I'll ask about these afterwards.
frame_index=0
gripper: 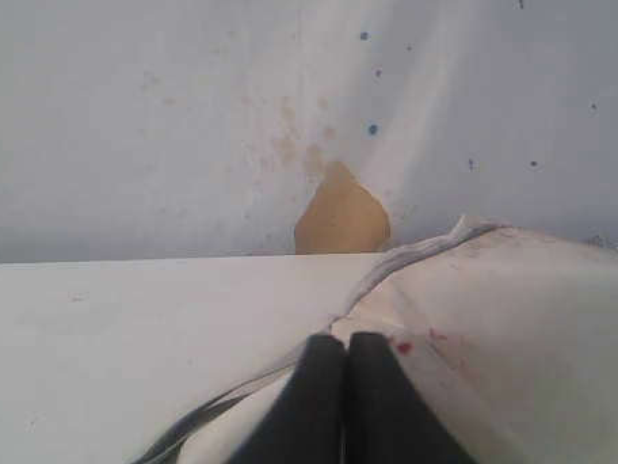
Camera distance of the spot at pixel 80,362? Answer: 0.567 m.
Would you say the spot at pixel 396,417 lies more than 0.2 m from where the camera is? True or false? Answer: False
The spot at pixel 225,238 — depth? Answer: I'd say 0.804 m.
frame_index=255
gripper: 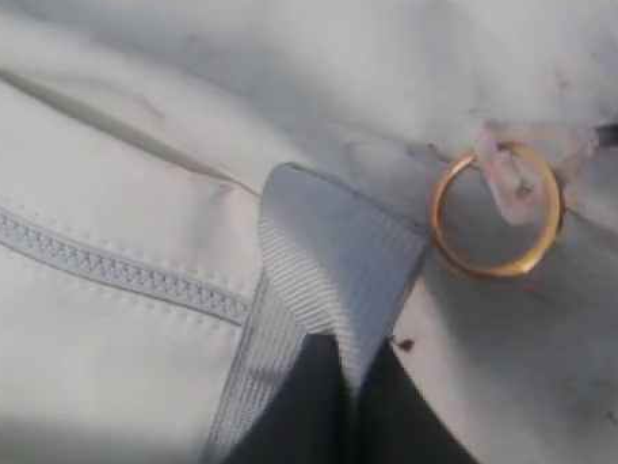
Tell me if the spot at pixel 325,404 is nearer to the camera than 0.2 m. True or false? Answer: True
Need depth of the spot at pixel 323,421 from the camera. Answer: 0.087 m, roughly.
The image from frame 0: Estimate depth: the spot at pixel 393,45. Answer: Approximately 0.711 m.
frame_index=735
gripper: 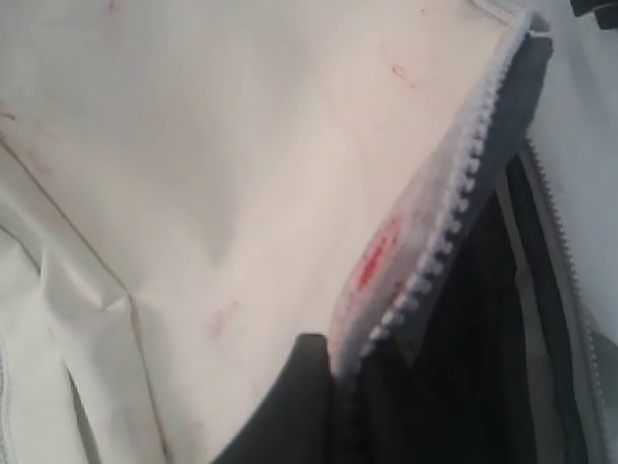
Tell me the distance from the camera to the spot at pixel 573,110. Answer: 0.441 m or so.
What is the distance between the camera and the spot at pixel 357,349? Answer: 0.104 m, roughly.
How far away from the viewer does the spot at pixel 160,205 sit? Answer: It's about 0.311 m away.
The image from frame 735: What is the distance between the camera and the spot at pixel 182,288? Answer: Depth: 0.315 m.
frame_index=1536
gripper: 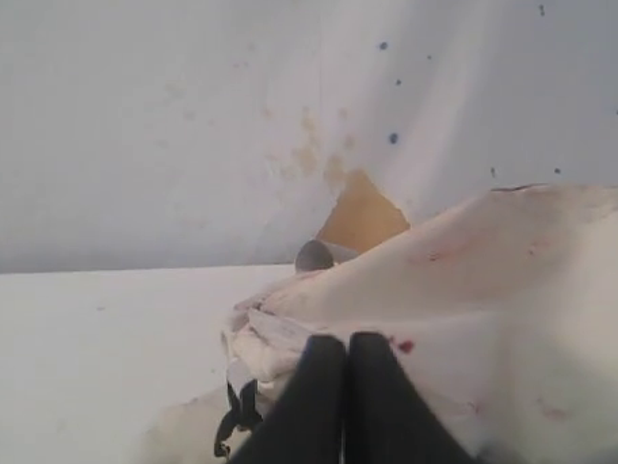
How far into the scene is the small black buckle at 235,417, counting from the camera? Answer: It's 0.373 m away.
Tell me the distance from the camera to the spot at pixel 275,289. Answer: The depth is 0.446 m.
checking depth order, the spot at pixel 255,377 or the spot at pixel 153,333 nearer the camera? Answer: The spot at pixel 255,377, it seems.
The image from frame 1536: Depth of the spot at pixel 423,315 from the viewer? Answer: Depth: 0.422 m.
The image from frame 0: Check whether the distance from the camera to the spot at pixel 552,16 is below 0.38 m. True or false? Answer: False
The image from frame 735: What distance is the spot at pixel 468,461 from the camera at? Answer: About 0.079 m from the camera.
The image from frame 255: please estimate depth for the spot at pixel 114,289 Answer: About 0.199 m from the camera.
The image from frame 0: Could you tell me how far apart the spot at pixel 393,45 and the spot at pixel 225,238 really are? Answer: Roughly 0.298 m.
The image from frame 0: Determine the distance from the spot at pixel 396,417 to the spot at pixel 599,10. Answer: Somewhere around 0.717 m.
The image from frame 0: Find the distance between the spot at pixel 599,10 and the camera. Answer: I'd estimate 0.688 m.
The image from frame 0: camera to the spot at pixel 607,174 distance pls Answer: About 0.759 m from the camera.
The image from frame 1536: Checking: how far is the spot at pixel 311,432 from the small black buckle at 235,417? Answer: It's about 0.301 m.
